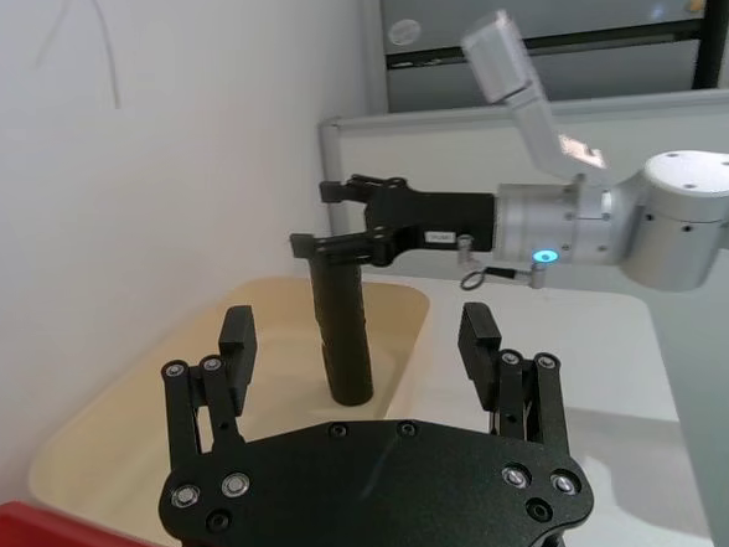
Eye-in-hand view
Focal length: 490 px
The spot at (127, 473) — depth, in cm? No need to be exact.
approximately 43 centimetres
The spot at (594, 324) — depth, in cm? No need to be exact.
approximately 61 centimetres
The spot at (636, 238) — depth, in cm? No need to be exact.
approximately 37 centimetres
